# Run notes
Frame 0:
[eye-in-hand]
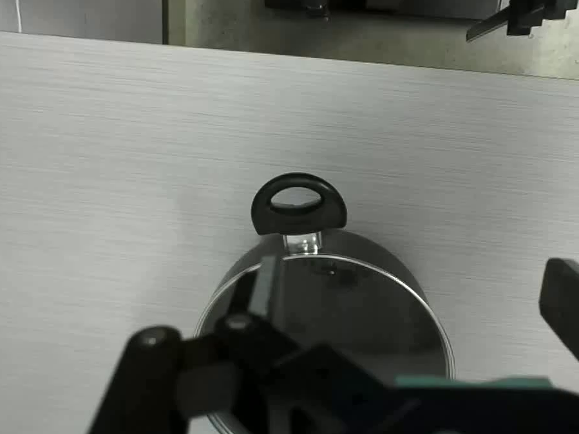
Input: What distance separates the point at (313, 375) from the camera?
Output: about 9.0 cm
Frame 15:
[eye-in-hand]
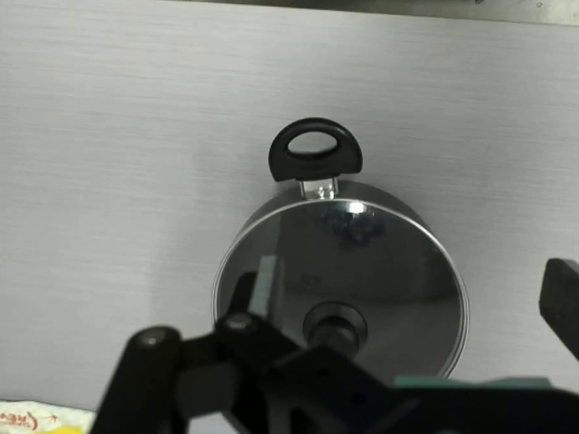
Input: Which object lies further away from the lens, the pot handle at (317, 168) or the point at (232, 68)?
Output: the point at (232, 68)
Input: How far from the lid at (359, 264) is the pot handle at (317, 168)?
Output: about 10.3 cm
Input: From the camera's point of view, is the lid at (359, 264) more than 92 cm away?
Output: nope
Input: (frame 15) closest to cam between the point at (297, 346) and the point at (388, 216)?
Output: the point at (297, 346)
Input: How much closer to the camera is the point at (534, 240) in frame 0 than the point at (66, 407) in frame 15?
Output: 19.8 cm
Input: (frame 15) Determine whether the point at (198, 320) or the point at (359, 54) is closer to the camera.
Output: the point at (359, 54)
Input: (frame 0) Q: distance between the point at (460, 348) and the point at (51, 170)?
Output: about 50.7 cm
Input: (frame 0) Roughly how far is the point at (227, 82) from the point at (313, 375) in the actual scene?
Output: about 44.0 cm
